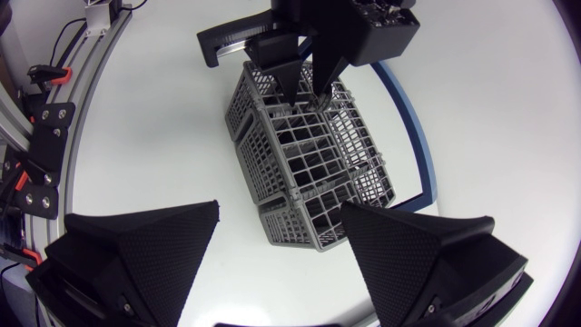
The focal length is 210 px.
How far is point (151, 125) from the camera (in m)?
0.26
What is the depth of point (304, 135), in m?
0.23
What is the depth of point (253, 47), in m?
0.12
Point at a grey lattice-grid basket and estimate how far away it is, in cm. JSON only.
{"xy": [310, 157], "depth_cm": 21.6}
